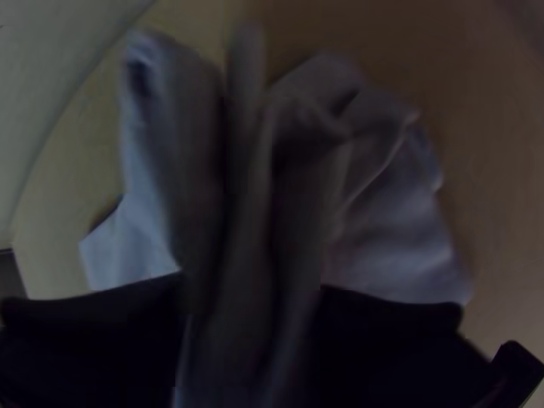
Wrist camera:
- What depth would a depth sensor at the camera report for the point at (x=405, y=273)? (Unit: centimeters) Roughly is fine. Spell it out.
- fifteen centimetres
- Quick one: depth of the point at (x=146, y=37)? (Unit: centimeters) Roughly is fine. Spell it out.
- twenty-one centimetres
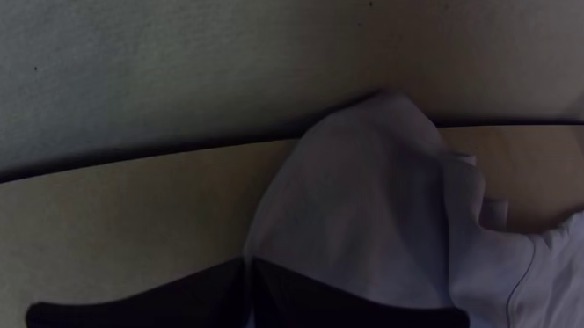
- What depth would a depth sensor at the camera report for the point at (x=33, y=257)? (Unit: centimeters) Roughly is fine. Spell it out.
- nine centimetres
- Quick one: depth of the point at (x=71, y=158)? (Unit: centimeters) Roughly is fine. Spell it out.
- thirteen centimetres
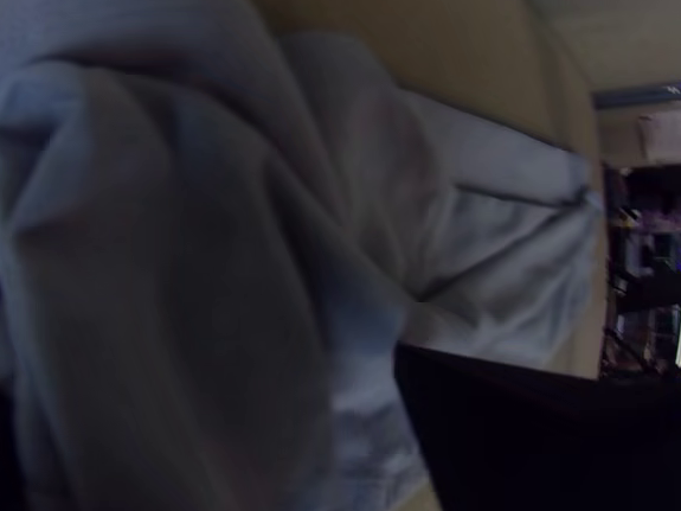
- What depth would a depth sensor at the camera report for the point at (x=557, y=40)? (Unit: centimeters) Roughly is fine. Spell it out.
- forty-one centimetres
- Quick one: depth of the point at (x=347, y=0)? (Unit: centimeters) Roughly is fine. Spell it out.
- fourteen centimetres
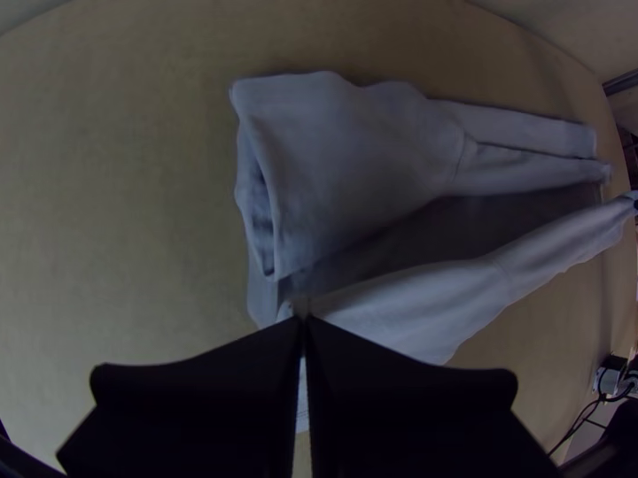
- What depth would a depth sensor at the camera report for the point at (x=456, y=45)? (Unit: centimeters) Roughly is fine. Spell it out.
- twenty-nine centimetres
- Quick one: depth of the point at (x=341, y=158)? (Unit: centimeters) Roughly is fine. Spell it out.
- twenty centimetres
